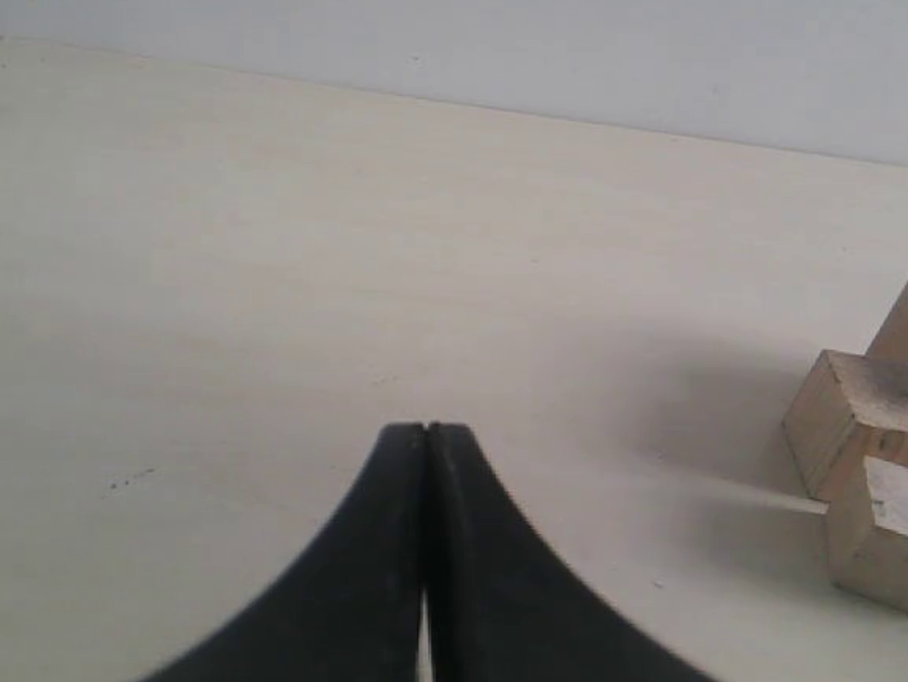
I can touch the small cube at column 880, row 515 with my fingertips by moving 17.2 centimeters right, 11.9 centimeters down and 14.7 centimeters forward.
